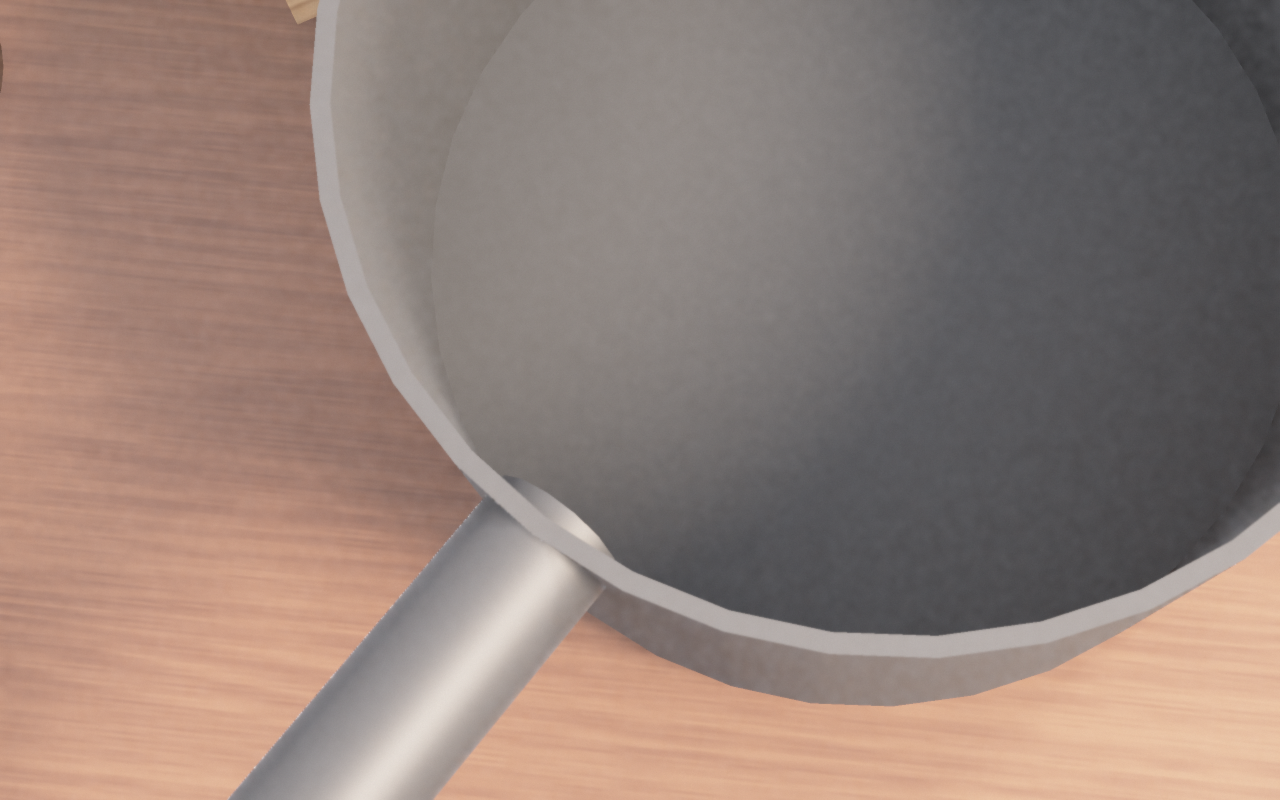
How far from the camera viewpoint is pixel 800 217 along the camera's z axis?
419mm

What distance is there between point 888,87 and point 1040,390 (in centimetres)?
6.4

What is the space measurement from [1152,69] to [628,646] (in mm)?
144

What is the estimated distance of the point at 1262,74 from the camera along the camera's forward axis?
1.360ft

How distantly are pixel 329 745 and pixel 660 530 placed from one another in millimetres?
115

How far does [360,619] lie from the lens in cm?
40.9

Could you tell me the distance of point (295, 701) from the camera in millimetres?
406

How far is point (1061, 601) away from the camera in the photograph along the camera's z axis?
1.314 ft

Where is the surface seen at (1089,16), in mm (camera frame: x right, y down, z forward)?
(84, -72, 425)

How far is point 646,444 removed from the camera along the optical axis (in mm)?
410

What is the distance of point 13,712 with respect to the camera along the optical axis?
1.339ft

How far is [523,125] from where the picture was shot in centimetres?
42.5

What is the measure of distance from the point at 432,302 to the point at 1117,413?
126 mm

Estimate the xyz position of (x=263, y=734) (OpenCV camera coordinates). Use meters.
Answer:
(-0.067, 0.060, 0.405)

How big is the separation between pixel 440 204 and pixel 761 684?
0.357 ft

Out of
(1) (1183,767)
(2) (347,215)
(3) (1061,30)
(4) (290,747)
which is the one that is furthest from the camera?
(3) (1061,30)

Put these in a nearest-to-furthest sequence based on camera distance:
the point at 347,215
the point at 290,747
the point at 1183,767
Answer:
the point at 290,747 < the point at 347,215 < the point at 1183,767

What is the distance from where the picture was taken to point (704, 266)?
0.417 metres

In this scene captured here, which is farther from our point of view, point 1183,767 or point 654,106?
point 654,106

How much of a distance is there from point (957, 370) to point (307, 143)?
0.129m

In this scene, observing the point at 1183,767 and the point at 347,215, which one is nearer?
the point at 347,215

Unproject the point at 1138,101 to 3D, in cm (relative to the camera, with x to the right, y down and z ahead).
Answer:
(9.2, -5.5, 42.1)
